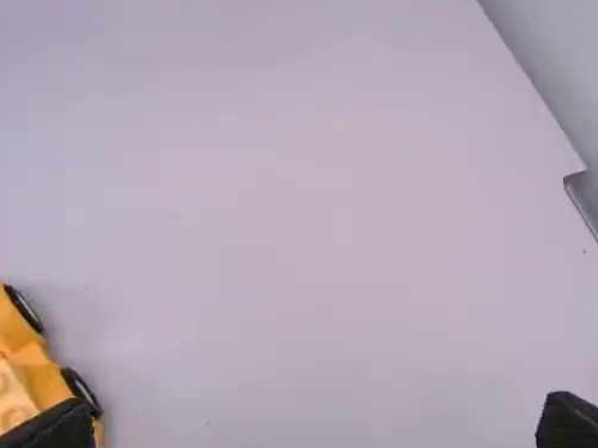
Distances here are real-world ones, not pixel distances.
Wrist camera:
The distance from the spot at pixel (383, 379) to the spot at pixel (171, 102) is 210 millimeters.
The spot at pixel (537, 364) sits 264 millimeters from the camera.
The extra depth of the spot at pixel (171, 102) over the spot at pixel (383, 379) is 56 millimeters.
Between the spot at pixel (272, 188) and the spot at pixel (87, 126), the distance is 114 millimeters.
